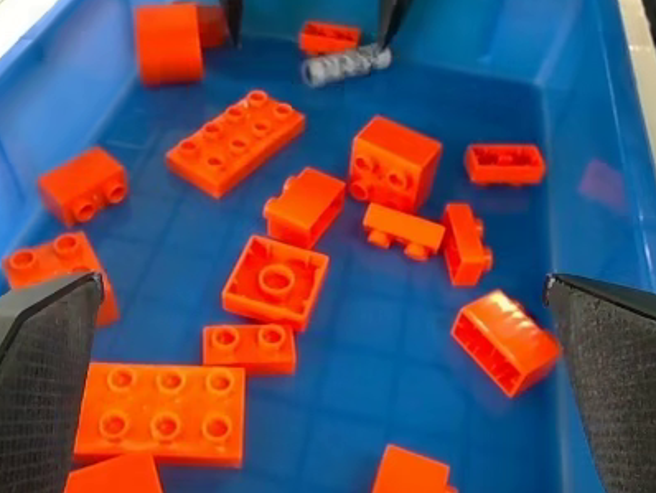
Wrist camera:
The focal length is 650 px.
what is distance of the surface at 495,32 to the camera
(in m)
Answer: 0.327m
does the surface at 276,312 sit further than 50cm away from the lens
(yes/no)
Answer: no
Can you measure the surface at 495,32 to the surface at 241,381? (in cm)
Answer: 22.3cm
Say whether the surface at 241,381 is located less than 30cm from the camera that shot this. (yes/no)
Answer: yes
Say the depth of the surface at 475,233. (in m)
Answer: 0.247m
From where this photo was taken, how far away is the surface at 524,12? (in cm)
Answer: 31.9cm
